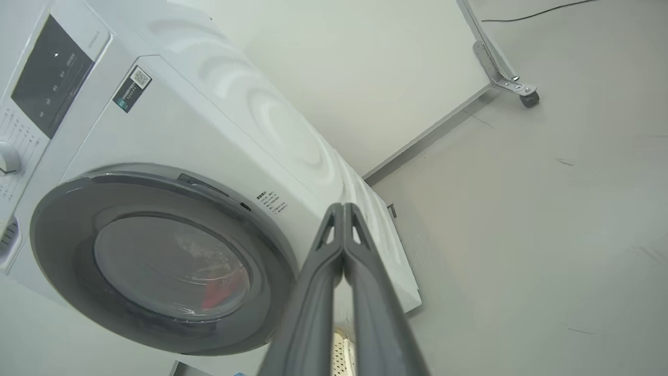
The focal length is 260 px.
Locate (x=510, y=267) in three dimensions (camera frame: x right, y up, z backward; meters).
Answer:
(0.372, -0.126, -0.526)

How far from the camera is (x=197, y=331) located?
1.884 ft

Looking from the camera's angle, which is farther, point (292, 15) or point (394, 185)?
point (394, 185)

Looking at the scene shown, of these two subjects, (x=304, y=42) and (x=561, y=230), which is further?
(x=304, y=42)

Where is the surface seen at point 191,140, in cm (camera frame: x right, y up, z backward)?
(-20.2, 9.6, -36.1)

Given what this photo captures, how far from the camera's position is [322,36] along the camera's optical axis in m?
0.78

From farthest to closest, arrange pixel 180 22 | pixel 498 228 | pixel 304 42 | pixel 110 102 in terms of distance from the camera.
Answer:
pixel 304 42, pixel 498 228, pixel 180 22, pixel 110 102

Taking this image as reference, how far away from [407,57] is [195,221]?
0.81 metres

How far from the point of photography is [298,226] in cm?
45.3

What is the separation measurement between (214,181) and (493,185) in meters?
0.70

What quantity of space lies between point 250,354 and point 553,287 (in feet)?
2.28

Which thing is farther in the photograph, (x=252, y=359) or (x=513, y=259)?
(x=252, y=359)

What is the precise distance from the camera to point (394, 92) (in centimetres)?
88.7

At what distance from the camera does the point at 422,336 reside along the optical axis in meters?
0.56

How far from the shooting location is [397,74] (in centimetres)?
85.6

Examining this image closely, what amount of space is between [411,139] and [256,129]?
70.5 centimetres

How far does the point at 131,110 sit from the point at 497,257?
71.6cm

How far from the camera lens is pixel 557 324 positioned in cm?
41.1

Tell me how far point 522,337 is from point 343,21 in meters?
0.91

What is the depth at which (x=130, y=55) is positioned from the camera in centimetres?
29.9

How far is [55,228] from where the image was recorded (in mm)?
386

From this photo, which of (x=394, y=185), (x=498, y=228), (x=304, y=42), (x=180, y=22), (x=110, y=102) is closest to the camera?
(x=110, y=102)

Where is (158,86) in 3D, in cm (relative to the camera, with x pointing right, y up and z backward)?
(-22.3, 15.5, -32.0)
